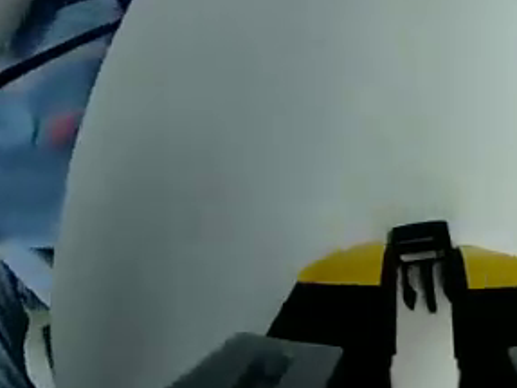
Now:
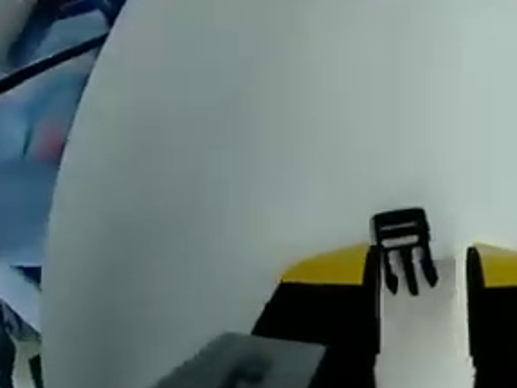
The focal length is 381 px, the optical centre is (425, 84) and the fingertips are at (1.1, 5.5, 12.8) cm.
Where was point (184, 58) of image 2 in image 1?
[198, 48]
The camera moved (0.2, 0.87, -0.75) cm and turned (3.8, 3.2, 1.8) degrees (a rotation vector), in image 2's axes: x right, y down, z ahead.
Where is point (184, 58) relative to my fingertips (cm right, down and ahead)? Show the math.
Same point in image 1: (198, 48)
Lens distortion: large, but it mostly cancels out here
Without the rotation = (198, 48) rotated by (-3.8, -3.2, -1.8) degrees = (168, 80)
Parallax in y = 80 - 58 = 22 px
Pixels from centre = 80 - 84 = -4 px
Depth = (focal length * move down - pixels from centre * move ahead) / parallax = (381 * 0.87 - (-4) * (-0.75)) / 22 = (331.47 - 3) / 22 = 328.47 / 22 = 14.9 cm
Right of the camera ~ -11.0 cm
Down from the camera ~ -1.2 cm
Offset = (right, down, depth) - fingertips = (-11.0, -1.2, 14.9) - (1.1, 5.5, 12.8) = (-12.1, -6.7, 2.1) cm
Would the fingertips close on that exact spot? no
